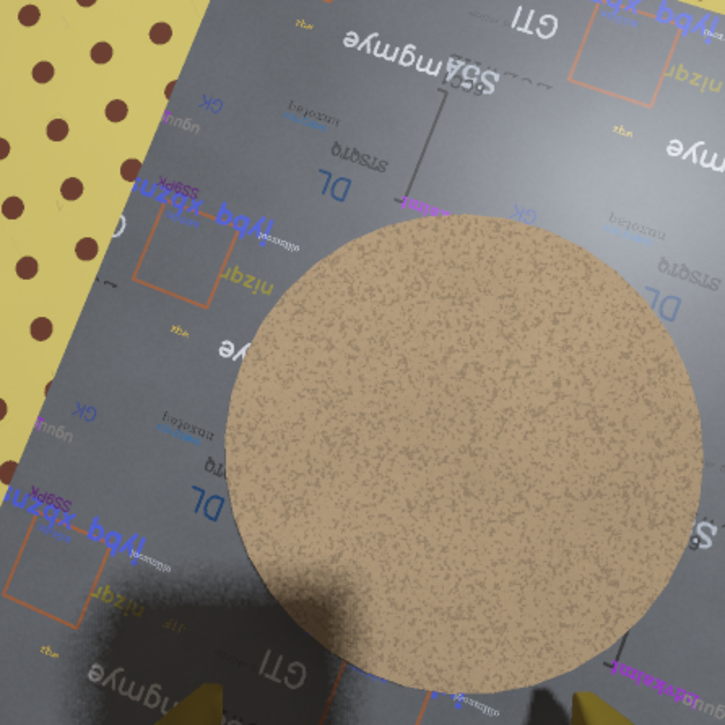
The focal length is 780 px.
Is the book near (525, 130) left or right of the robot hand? Right.
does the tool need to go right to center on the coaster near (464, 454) Yes.
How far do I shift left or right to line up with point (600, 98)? Right by 1.6 in.
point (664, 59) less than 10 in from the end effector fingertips Yes.
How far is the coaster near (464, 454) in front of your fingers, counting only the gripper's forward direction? Approximately 1.0 in.
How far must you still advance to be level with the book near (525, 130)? Approximately 1.7 in.
